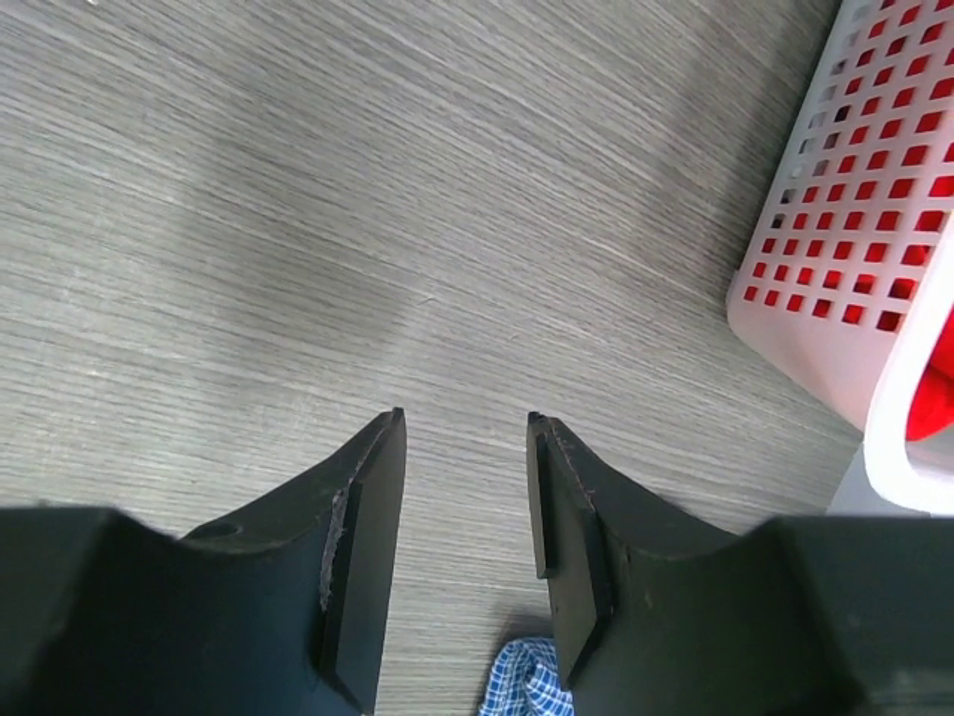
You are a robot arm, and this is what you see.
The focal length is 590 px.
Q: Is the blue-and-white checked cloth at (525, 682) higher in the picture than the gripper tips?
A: no
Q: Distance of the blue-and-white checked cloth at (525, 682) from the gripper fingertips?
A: around 15.6cm
